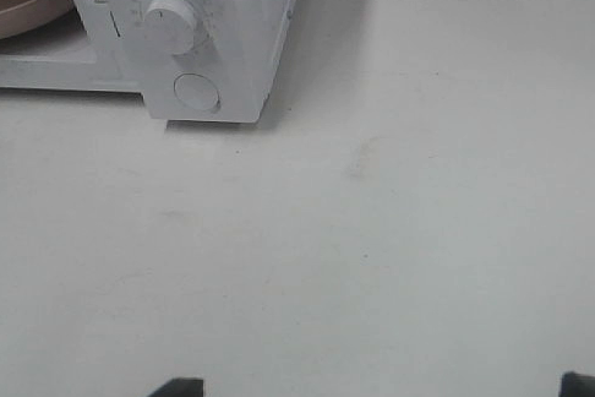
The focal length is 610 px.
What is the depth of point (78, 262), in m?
0.439
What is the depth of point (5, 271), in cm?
43.6
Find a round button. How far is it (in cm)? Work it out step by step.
Pixel: (196, 90)
Edges: (175, 92), (217, 92)
Size in the image = 217 - 175 = 42 px
Physical size ~ 3.3 cm
Distance from the camera = focal length * physical size / size in the image = 610 * 3.3 / 42 = 47.9 cm
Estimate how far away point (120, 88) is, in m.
0.499
